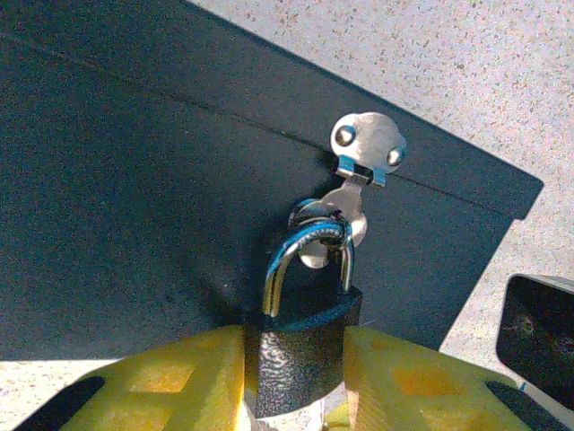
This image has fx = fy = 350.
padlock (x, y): (300,345)
